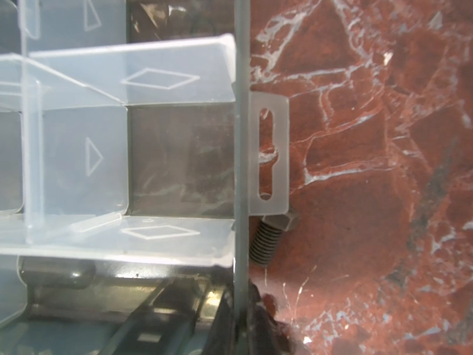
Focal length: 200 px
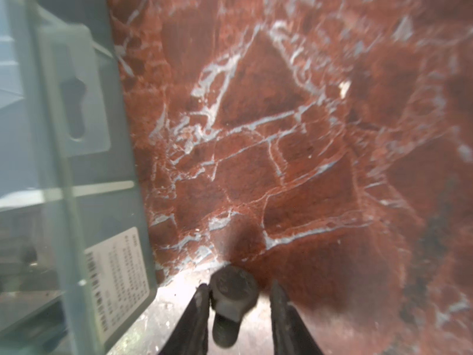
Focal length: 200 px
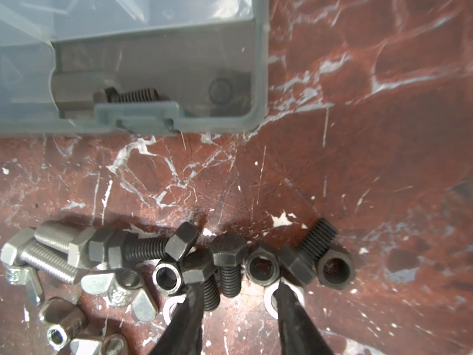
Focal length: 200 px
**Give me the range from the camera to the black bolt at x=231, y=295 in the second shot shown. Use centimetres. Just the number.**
8.9

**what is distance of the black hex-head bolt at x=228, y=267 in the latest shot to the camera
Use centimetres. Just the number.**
11.9

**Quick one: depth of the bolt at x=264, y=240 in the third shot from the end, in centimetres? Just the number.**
11.6

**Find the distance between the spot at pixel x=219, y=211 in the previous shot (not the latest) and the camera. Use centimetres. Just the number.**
10.7

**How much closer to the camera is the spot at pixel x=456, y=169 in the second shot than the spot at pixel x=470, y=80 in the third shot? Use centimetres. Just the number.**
2.7

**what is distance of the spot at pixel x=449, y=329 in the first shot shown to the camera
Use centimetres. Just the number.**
11.1

